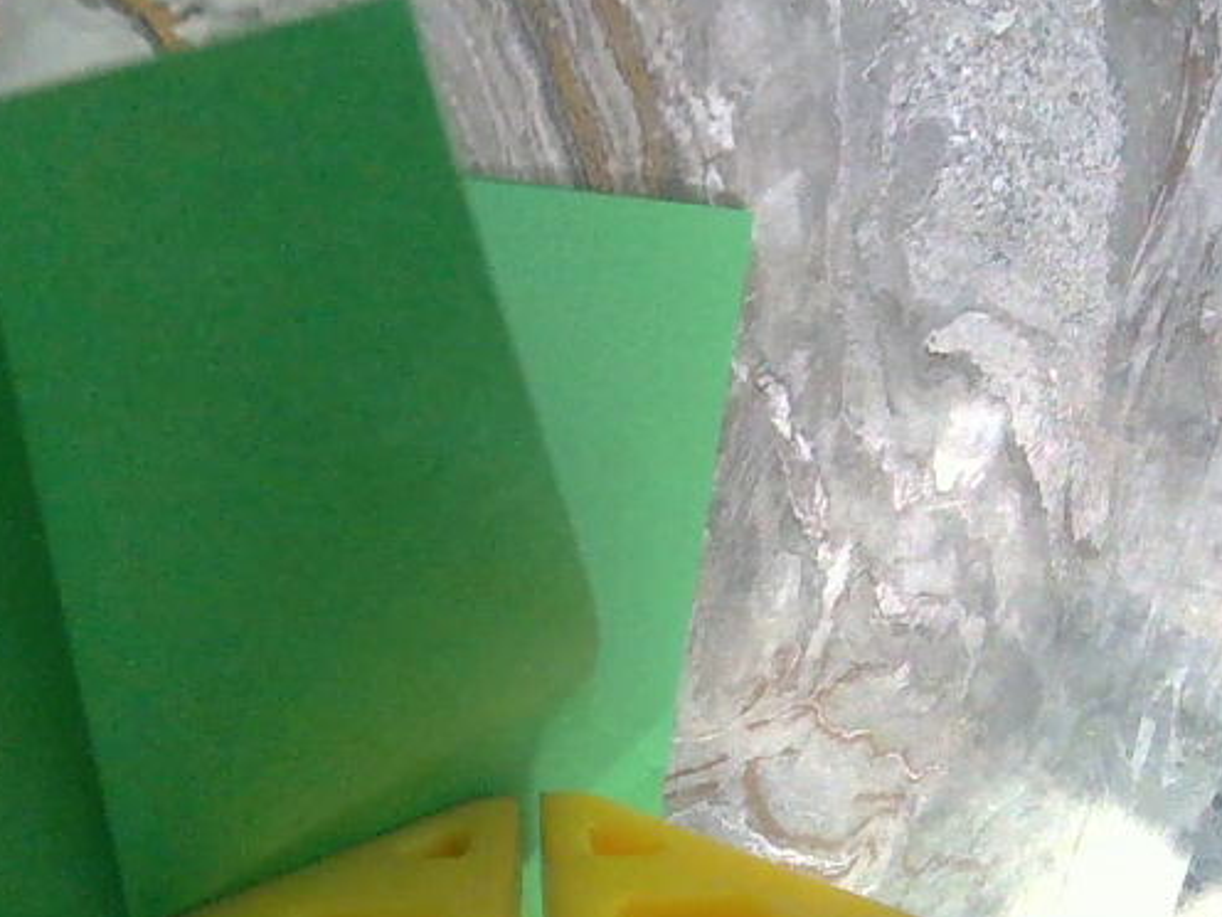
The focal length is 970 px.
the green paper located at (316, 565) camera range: 68 mm
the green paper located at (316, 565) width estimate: 36 mm
